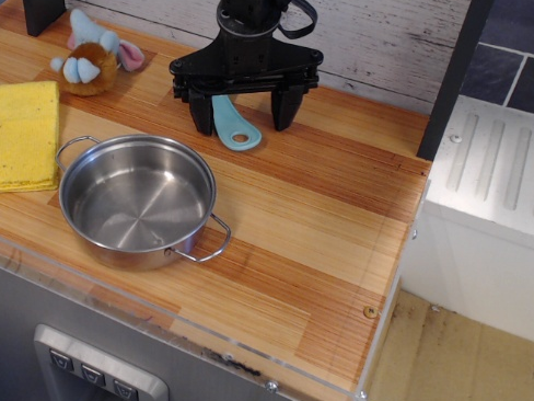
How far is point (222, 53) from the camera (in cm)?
45.1
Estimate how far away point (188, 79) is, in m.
0.46
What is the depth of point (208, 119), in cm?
47.6
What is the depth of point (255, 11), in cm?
38.9
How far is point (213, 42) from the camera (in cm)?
45.7
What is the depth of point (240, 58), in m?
0.43
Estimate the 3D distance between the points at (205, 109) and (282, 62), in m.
0.06
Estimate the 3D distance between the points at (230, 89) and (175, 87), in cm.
3.8
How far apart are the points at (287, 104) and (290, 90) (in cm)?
1.5
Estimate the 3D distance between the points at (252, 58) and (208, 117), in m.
0.06
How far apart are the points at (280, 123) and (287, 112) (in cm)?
1.4
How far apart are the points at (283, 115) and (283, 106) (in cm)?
1.1
